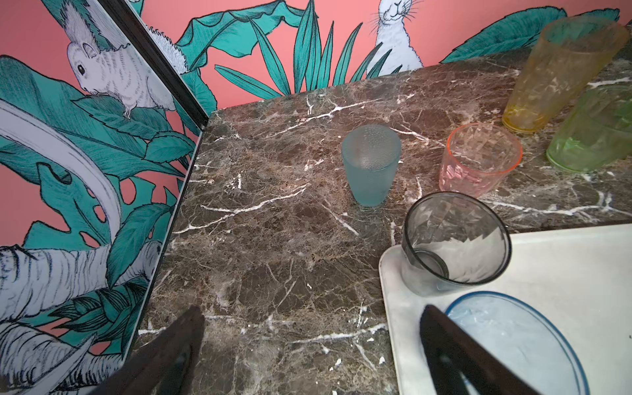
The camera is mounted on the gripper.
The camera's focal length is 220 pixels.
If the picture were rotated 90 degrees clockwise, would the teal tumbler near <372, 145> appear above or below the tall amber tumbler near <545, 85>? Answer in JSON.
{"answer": "above"}
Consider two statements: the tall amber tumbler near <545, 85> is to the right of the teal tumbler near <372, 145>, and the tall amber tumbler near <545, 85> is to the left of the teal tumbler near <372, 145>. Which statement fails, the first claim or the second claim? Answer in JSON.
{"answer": "the second claim"}
